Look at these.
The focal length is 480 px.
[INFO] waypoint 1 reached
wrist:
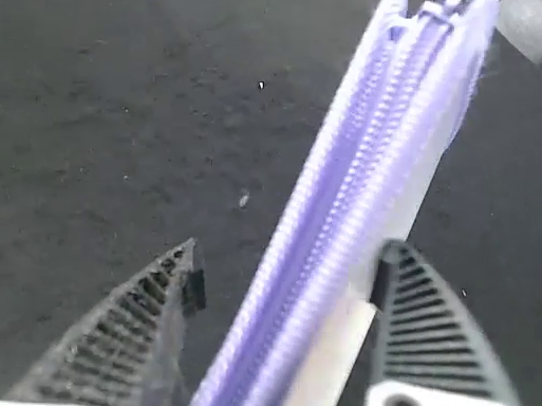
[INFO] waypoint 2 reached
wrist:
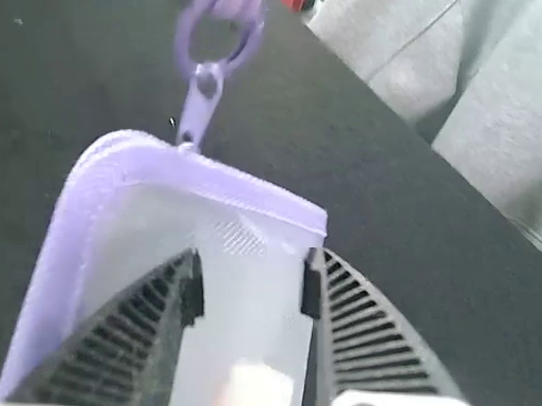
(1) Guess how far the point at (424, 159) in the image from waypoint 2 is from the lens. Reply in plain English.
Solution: I'd estimate 50.1 centimetres.
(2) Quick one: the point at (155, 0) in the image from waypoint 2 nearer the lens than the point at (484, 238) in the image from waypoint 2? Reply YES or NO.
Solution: NO
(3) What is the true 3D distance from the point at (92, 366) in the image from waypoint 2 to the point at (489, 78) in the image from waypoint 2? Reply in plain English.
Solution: 62.2 centimetres
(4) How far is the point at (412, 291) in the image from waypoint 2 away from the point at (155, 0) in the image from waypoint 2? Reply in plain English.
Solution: It's about 42.9 centimetres.
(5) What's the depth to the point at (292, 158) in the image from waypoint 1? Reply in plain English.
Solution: Somewhere near 33.6 centimetres.
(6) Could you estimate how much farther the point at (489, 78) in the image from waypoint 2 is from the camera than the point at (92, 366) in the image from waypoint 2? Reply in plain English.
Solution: Roughly 51.1 centimetres farther from the camera.
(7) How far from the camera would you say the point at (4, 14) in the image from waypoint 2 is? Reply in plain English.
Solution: I'd estimate 44.7 centimetres.
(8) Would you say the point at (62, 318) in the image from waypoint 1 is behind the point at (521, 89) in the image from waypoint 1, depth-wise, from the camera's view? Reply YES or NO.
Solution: NO
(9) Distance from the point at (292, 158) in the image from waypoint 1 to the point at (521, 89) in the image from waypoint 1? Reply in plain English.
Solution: My estimate is 23.9 centimetres.
